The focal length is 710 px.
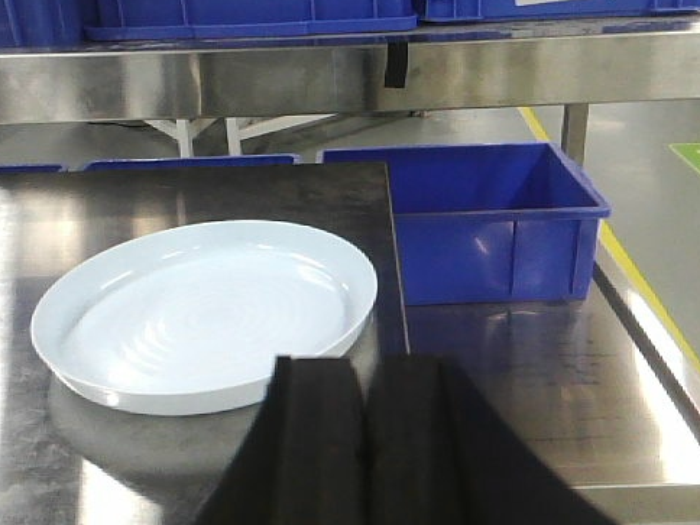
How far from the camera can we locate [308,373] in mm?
110

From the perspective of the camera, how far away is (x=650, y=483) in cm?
81.2

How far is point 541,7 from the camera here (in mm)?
746

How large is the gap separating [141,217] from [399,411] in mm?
471

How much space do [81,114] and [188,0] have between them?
0.665 ft

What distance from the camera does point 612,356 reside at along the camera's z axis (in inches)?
40.07

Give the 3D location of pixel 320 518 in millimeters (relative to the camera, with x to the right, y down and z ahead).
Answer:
(-3, 28, 82)

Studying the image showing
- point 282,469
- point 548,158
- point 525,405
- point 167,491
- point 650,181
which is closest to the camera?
point 282,469

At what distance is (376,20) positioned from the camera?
73.0 centimetres

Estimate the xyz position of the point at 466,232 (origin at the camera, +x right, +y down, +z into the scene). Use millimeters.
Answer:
(179, -47, 1093)

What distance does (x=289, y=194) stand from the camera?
1.852 ft

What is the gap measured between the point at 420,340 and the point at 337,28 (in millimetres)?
522

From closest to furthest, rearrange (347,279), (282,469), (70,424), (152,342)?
(282,469)
(70,424)
(152,342)
(347,279)

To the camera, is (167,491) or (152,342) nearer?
(167,491)

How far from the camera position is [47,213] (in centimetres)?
55.6

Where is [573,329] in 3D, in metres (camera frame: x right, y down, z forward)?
(0.334, 0.099, 1.078)

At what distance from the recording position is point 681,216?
77.66 inches

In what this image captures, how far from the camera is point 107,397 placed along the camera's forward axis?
328 millimetres

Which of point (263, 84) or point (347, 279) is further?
point (263, 84)

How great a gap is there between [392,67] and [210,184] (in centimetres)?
18.0

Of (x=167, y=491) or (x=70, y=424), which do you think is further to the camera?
(x=70, y=424)

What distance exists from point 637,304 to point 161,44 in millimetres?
797

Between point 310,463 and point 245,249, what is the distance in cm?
38.4
